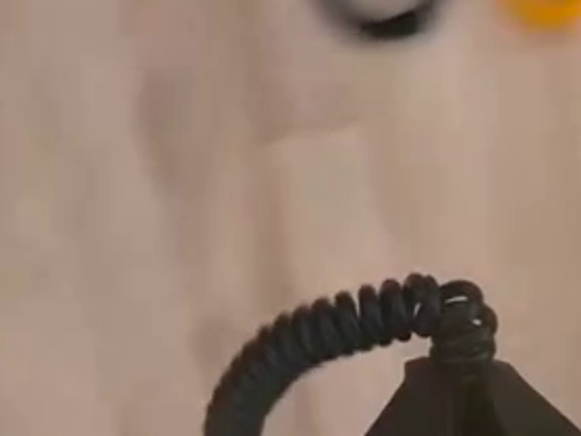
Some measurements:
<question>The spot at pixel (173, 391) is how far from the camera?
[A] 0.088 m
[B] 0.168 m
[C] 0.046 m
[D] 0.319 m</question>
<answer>D</answer>
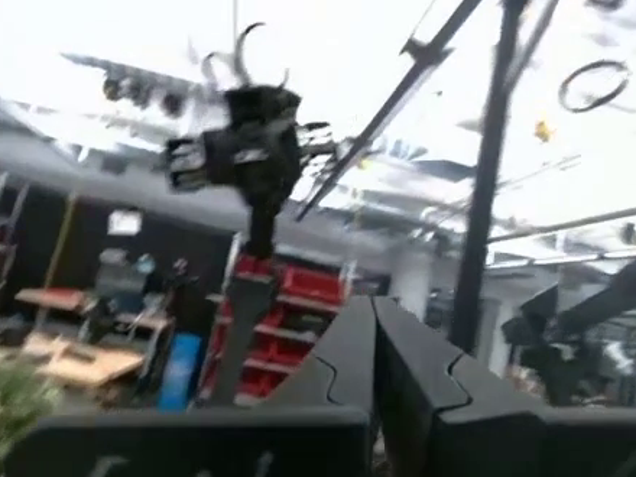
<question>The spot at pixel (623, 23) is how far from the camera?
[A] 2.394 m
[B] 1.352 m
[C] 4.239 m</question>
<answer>A</answer>
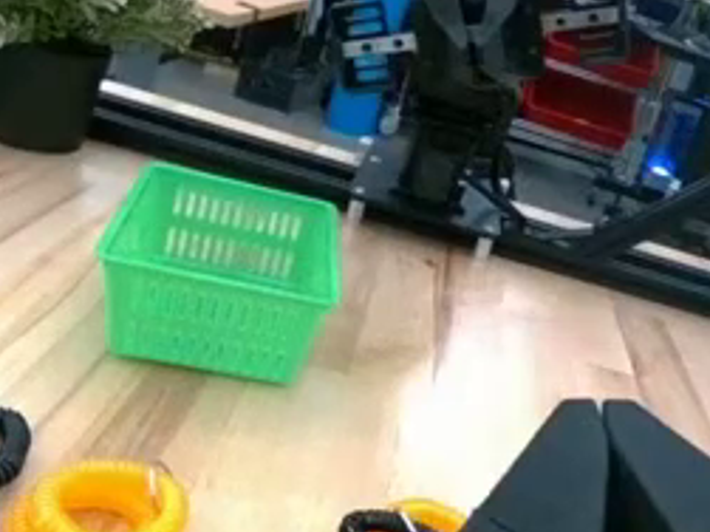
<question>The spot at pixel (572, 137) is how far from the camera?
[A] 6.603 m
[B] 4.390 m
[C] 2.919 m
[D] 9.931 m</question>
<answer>B</answer>
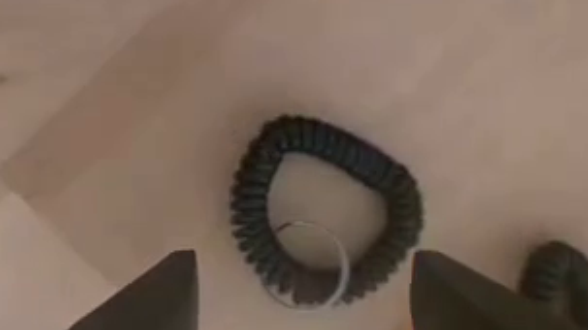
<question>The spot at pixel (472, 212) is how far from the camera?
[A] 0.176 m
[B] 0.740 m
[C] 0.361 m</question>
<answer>A</answer>
